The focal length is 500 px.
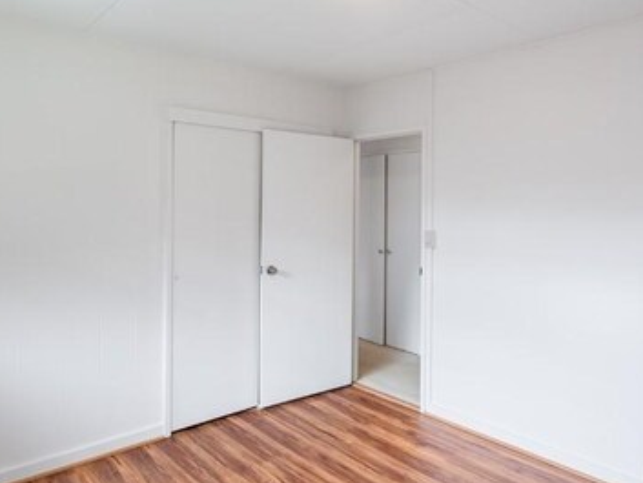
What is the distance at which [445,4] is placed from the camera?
2306mm

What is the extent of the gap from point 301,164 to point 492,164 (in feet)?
4.86

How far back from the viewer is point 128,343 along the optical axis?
3.31m

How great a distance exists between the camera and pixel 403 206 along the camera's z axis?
5086mm

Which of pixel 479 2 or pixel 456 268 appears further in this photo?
pixel 456 268

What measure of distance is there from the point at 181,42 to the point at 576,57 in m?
2.36

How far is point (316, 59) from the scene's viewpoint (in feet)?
11.0

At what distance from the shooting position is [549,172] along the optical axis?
2712mm

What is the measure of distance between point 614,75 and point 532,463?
2.22 meters

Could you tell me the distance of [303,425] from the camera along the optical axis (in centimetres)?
350

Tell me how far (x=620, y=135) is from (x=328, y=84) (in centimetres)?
236

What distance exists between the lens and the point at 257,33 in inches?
114

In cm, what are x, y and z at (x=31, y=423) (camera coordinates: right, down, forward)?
(-149, 95, 304)

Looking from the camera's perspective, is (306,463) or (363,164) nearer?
(306,463)

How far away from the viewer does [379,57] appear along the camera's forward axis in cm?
323

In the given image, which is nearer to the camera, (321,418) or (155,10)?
(155,10)

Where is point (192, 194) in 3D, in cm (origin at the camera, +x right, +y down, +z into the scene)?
(-81, -33, 344)

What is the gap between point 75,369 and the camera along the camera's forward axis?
124 inches

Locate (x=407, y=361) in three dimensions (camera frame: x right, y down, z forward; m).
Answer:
(0.86, 1.14, 4.79)

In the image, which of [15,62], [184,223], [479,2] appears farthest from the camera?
[184,223]

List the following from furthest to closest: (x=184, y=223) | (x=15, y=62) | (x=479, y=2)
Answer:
(x=184, y=223)
(x=15, y=62)
(x=479, y=2)

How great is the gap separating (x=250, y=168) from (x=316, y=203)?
580 millimetres

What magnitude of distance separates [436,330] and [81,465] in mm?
2234
